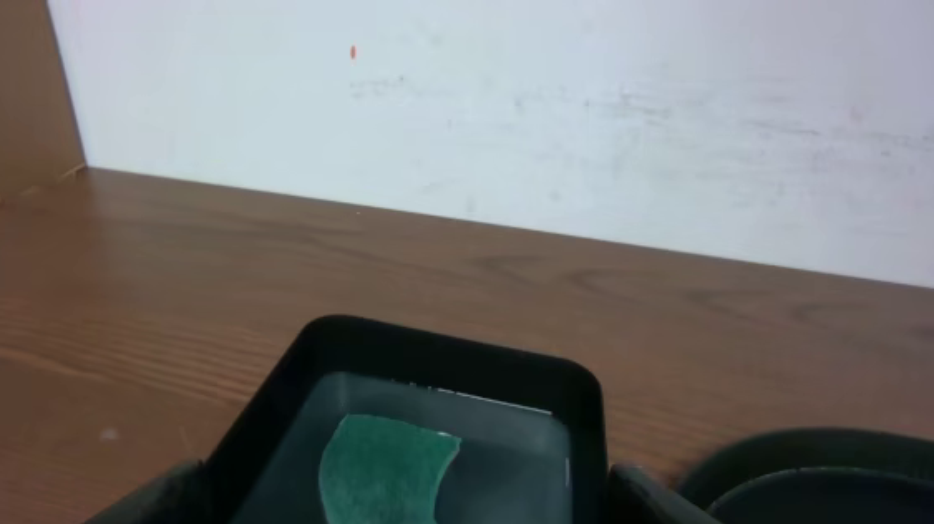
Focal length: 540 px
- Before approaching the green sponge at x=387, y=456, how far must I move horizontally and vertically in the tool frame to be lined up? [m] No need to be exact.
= left: 0.01, down: 0.12
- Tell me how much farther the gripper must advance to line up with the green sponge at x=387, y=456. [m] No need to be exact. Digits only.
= 0.14
